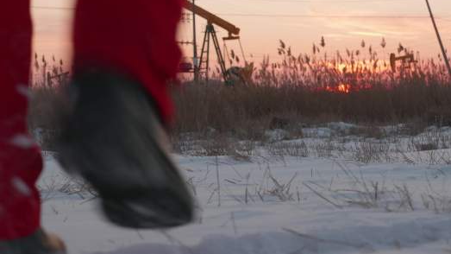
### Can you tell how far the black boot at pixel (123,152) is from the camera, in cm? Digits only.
156.4

